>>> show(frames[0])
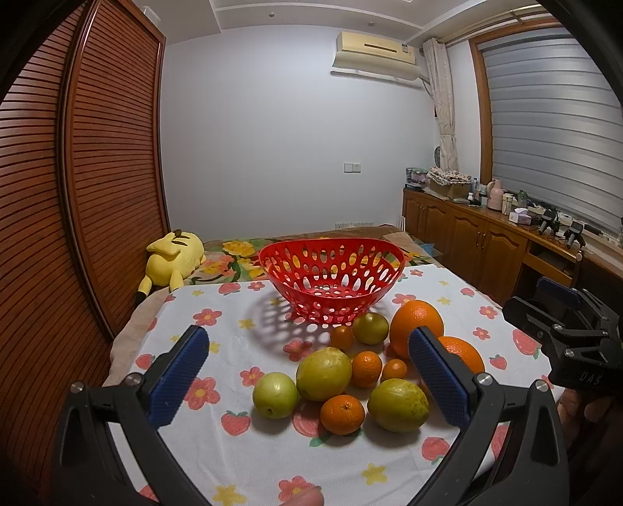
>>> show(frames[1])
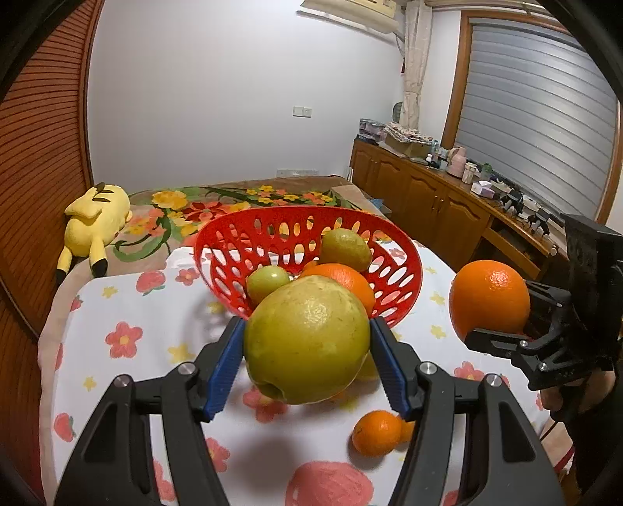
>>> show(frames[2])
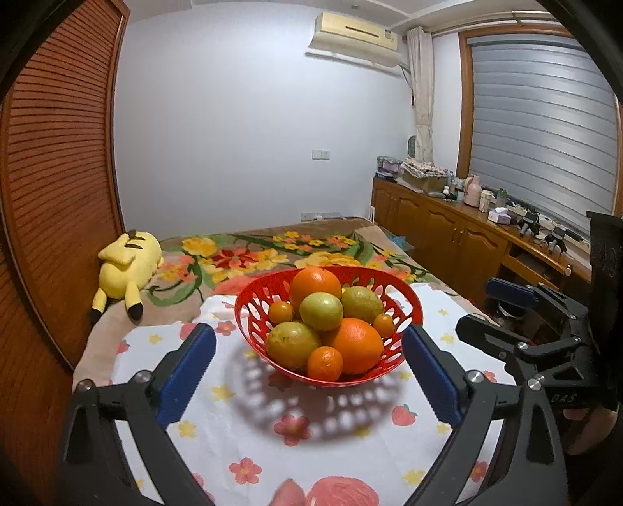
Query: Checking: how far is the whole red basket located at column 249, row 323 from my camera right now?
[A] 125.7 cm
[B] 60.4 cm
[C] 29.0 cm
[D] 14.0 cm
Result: [C]
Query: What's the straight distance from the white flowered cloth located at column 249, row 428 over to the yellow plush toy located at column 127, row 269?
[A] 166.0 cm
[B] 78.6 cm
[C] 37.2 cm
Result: [B]
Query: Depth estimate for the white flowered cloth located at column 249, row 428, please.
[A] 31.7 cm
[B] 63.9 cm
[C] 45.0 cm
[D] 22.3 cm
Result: [D]
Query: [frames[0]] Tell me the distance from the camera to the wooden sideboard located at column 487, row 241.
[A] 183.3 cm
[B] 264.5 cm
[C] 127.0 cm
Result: [C]
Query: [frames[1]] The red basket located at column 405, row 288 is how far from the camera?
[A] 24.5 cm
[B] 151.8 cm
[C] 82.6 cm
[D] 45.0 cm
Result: [A]
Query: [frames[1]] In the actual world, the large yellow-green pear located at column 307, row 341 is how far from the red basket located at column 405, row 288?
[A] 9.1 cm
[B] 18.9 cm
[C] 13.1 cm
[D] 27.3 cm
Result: [B]
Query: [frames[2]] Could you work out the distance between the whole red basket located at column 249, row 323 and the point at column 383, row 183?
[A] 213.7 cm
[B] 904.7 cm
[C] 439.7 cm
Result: [A]
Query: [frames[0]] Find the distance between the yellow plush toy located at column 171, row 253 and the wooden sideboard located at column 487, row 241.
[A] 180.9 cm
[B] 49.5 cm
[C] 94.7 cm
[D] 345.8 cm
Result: [A]
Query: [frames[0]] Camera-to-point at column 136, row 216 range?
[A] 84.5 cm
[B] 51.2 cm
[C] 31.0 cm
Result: [A]
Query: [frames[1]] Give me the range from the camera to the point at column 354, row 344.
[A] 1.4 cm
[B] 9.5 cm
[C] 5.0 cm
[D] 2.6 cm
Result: [B]
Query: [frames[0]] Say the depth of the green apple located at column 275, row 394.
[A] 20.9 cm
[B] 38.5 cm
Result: [A]
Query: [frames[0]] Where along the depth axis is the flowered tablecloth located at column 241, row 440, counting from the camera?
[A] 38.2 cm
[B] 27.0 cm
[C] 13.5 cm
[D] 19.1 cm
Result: [D]
